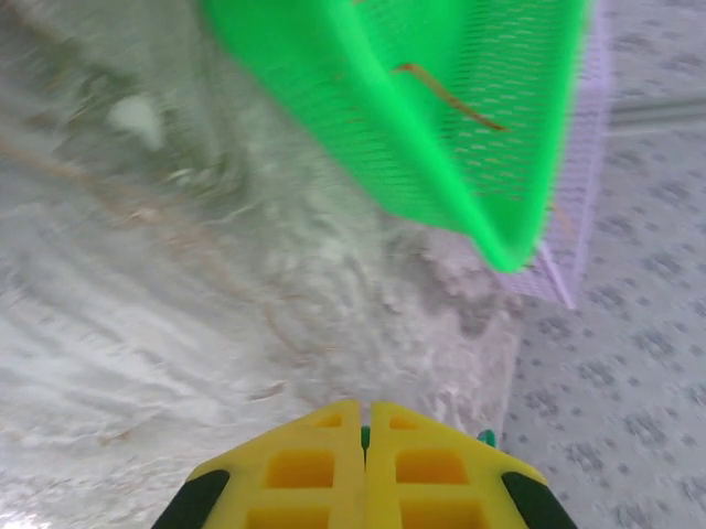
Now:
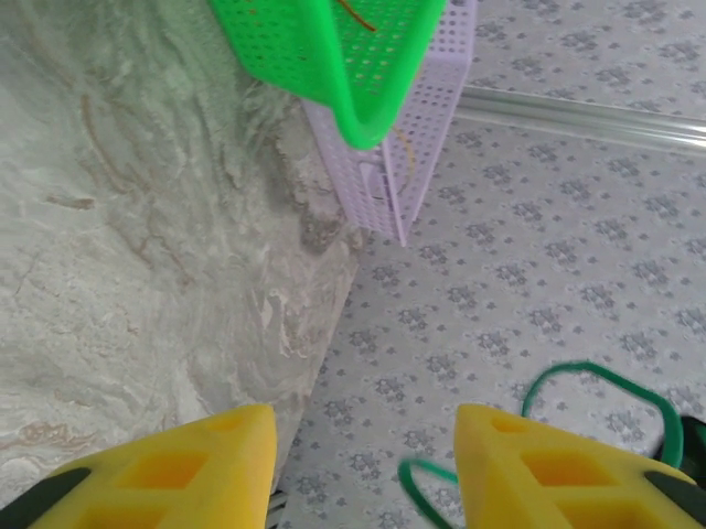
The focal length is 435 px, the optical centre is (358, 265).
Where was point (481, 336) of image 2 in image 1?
[689, 388]
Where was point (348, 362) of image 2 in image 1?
[528, 426]
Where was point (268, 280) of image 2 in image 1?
[437, 380]
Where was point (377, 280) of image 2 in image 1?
[545, 333]
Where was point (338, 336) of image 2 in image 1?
[513, 400]
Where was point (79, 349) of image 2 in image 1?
hidden
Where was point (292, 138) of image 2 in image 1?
[437, 241]
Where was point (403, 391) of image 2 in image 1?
[600, 459]
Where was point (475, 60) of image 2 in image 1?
[617, 74]
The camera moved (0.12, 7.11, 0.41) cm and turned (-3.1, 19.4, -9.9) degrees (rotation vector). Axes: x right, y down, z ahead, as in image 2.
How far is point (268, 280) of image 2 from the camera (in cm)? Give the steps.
In image 1: (437, 380)
Lens distortion: small
Corrected for the turn = (437, 380) rotated by (3.1, -19.4, 9.9) degrees = (270, 354)
Parallax in y = 354 - 280 = 74 px
Pixels from centre = 354 - 265 = 89 px
Depth = (focal length * move down - pixels from centre * move ahead) / parallax = (435 * 7.11 - 89 * 0.41) / 74 = (3092.85 - 36.49) / 74 = 3056.36 / 74 = 41.3 cm
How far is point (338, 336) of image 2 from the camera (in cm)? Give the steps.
In image 1: (513, 400)
Lens distortion: small
Corrected for the turn = (513, 400) rotated by (3.1, -19.4, 9.9) degrees = (338, 379)
Parallax in y = 379 - 336 = 43 px
Pixels from centre = 379 - 265 = 114 px
Depth = (focal length * move down - pixels from centre * move ahead) / parallax = (435 * 7.11 - 114 * 0.41) / 43 = (3092.85 - 46.74) / 43 = 3046.11 / 43 = 70.8 cm
